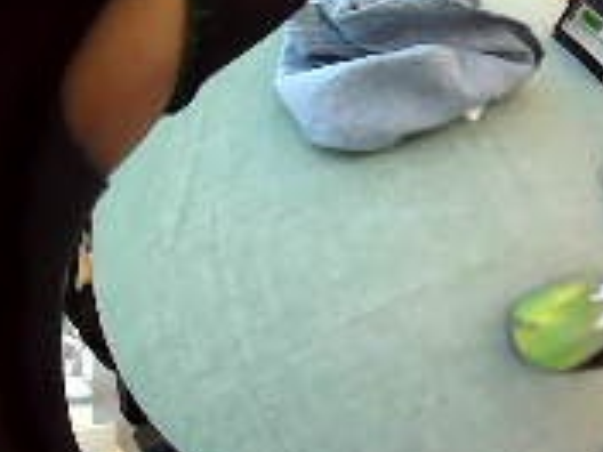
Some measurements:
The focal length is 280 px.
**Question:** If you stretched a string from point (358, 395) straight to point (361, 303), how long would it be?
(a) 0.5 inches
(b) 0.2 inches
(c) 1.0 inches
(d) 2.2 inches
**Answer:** (d) 2.2 inches

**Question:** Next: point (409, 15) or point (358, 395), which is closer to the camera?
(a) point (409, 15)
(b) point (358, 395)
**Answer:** (b) point (358, 395)

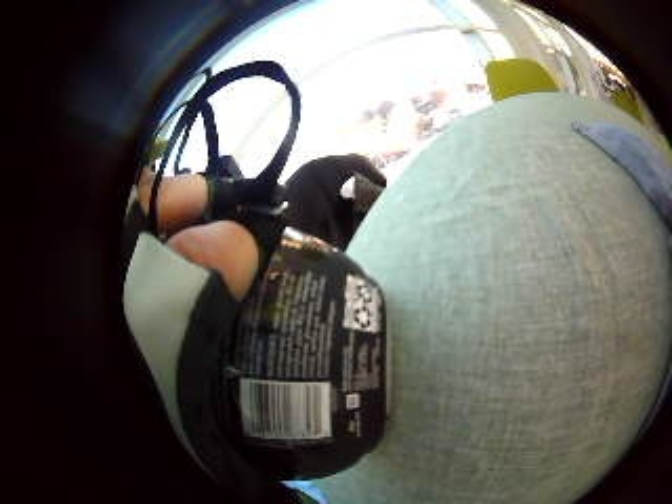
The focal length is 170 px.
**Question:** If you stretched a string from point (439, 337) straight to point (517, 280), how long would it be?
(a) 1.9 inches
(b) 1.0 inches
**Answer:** (a) 1.9 inches

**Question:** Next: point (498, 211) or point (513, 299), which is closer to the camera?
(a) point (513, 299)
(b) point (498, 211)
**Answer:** (a) point (513, 299)

